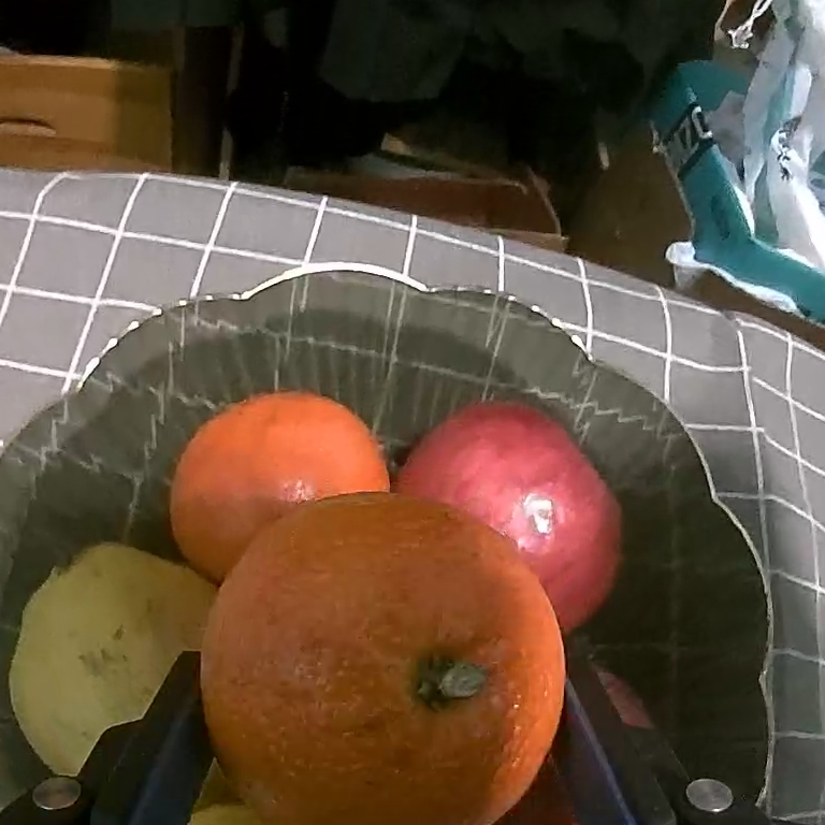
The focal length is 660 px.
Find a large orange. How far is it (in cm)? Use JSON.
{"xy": [380, 671], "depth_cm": 8.5}
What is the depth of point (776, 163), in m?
0.412
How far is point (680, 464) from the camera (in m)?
0.206
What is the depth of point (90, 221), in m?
0.243
